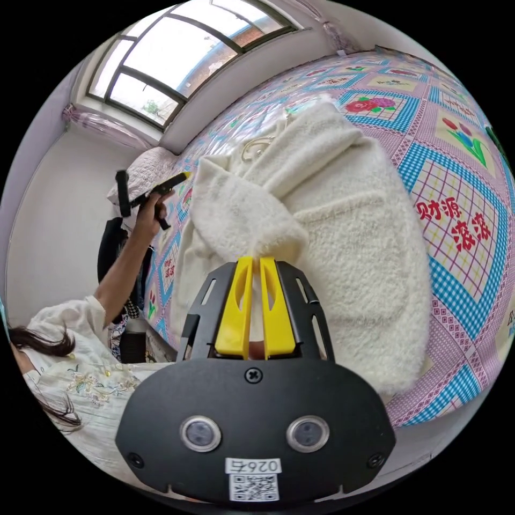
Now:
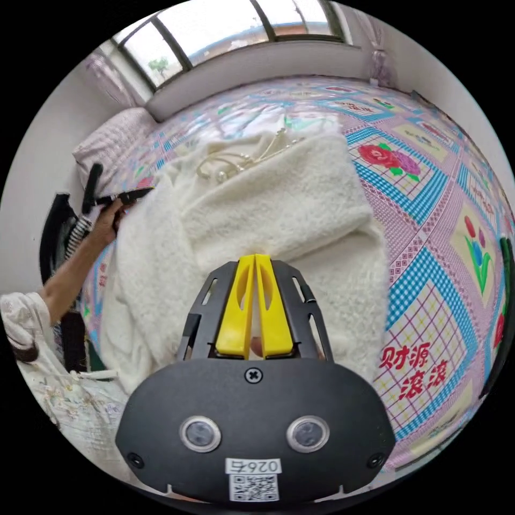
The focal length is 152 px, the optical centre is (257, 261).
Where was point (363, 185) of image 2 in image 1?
[355, 125]
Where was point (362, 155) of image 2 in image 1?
[349, 110]
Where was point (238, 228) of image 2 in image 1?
[284, 166]
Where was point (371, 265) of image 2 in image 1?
[373, 154]
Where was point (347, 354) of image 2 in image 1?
[384, 200]
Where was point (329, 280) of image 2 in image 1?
[351, 169]
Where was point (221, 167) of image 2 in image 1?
[257, 149]
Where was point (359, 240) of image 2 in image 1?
[361, 147]
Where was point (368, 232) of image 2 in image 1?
[364, 141]
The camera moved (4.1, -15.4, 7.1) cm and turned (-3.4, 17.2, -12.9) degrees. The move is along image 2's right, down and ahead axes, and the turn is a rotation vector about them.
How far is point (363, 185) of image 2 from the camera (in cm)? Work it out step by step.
Same point in image 1: (355, 125)
Lens distortion: too large to triangulate
Depth by eye: about 20.8 cm
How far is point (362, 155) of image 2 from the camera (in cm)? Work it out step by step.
Same point in image 1: (349, 110)
Lens distortion: too large to triangulate
Depth by eye: about 22.9 cm
